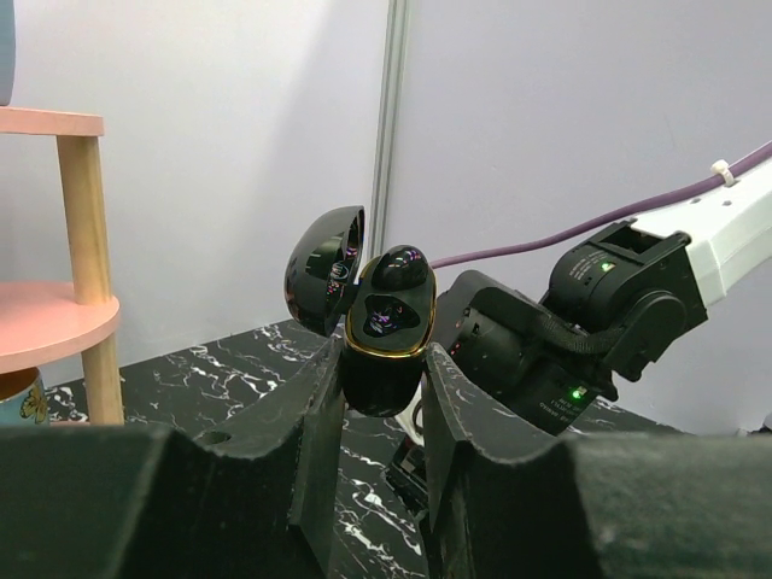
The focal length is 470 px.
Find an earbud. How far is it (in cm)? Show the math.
Position in the image: (403, 265)
Edge pixels: (375, 268), (428, 268)
Apparent size = 428 - 375 = 53 px
True size ≈ 1.6 cm
Distance = focal length × true size / apparent size = 470 × 1.6 / 53 = 14.2 cm
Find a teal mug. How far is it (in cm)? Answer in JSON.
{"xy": [22, 395], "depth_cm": 37.4}
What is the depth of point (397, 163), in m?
1.004
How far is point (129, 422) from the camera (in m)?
0.580
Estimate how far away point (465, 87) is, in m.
0.872
